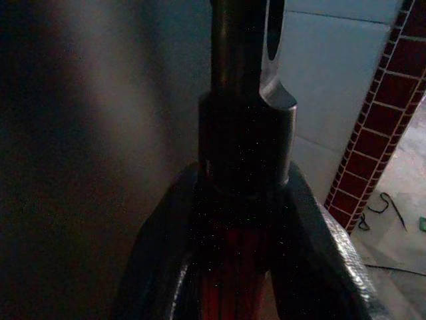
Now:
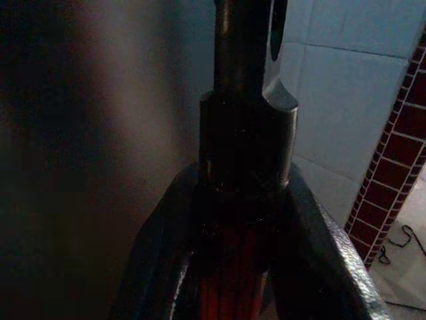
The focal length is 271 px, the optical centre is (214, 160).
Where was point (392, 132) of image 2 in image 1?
[373, 102]
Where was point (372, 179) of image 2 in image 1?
[353, 150]
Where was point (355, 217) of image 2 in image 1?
[337, 188]
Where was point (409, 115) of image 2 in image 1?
[390, 83]
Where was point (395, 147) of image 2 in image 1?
[375, 117]
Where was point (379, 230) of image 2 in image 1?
[360, 199]
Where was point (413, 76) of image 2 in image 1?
[394, 42]
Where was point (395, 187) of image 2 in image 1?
[375, 157]
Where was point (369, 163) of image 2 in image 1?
[351, 134]
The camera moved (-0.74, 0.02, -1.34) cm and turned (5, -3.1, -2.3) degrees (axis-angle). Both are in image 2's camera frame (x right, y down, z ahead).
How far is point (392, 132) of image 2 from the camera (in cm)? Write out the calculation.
Same point in image 1: (373, 102)
Lens distortion: small
Without the rotation = (373, 102) rotated by (-5, 3.1, 2.3) degrees = (393, 132)
Shift in x = 393 − 392 = 1 px, too small to triangulate
Depth by eye ≈ 45.2 cm
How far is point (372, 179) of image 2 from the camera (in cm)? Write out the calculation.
Same point in image 1: (353, 150)
Lens distortion: small
Without the rotation = (353, 150) rotated by (-5, 3.1, 2.3) degrees = (372, 180)
Shift in y = 180 − 179 = 1 px, too small to triangulate
Depth by eye ≈ 50.5 cm
